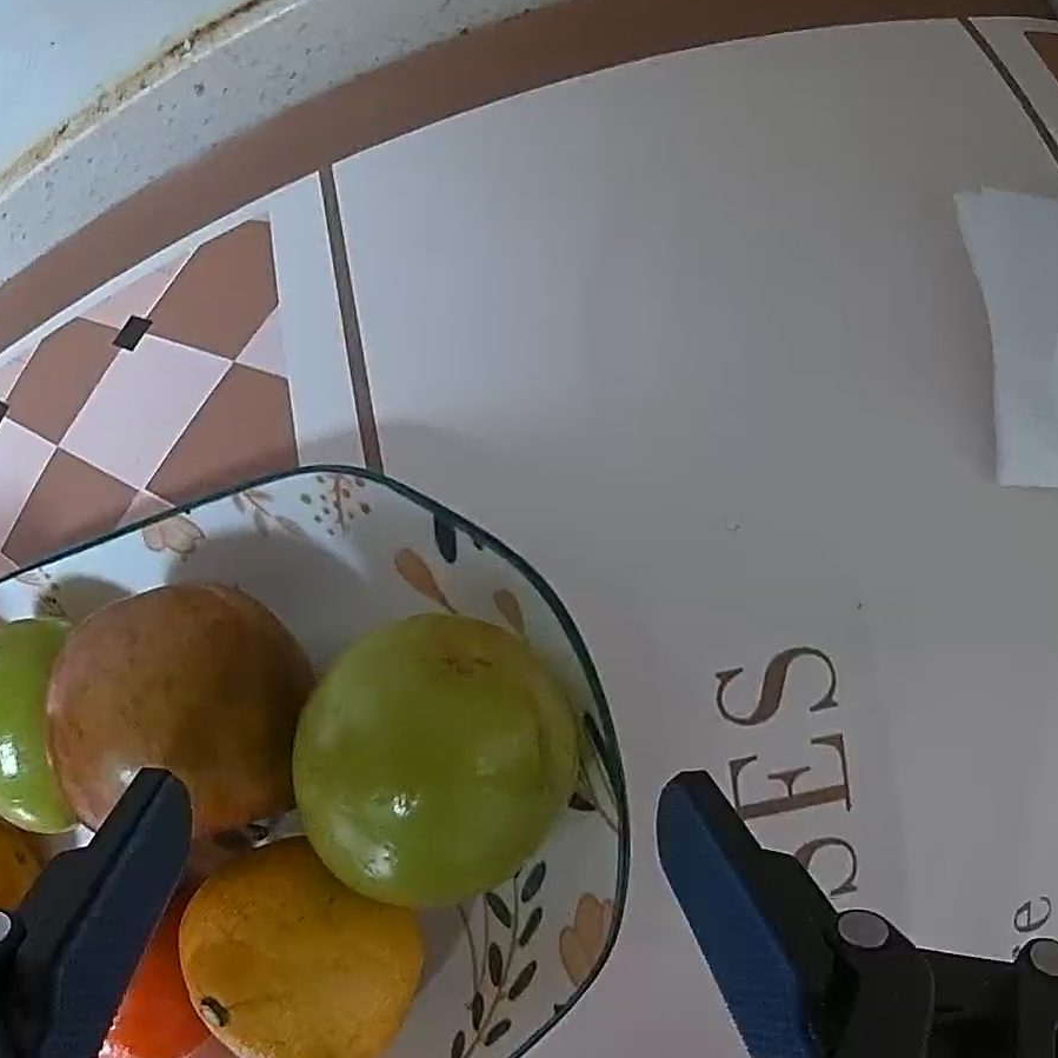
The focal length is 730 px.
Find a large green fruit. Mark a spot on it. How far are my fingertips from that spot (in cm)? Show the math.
Where the fingertips would meet: pixel (427, 787), depth ≈ 12.9 cm
Large green fruit: pixel (432, 757), depth ≈ 11.4 cm
Forward = object depth - fingertip depth = 11.4 - 12.9 = -1.5 cm
Right of the fingertips ≈ 0.1 cm
Down from the fingertips ≈ -0.9 cm
Straight-line distance = sqrt(forward^2 + right^2 + down^2) = sqrt((-1.5)^2 + 0.1^2 + (-0.9)^2) = 1.8 cm
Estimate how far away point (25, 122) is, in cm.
19.3
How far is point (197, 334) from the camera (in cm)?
22.0
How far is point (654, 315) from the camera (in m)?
0.166
